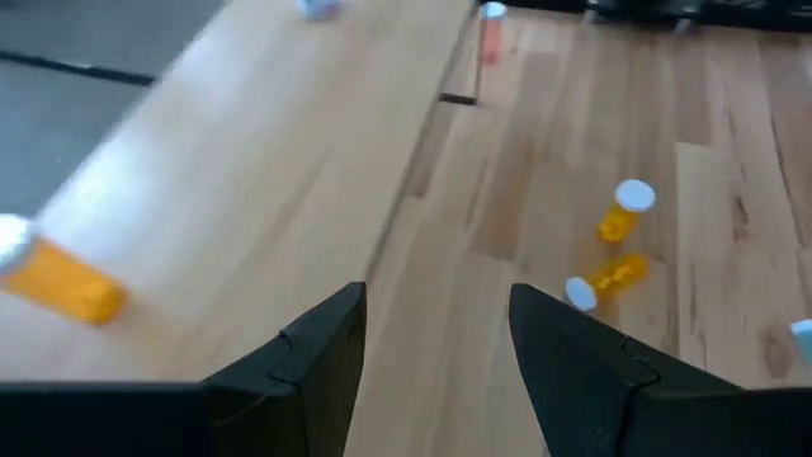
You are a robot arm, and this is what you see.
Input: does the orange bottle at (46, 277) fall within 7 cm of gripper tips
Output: no
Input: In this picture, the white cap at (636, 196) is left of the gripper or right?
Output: right
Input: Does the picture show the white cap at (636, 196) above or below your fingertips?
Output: above
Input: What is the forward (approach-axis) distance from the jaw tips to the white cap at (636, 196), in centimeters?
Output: 20.6 cm
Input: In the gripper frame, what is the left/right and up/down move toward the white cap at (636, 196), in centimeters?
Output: right: 16.2 cm; down: 2.5 cm
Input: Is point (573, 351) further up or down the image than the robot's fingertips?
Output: down
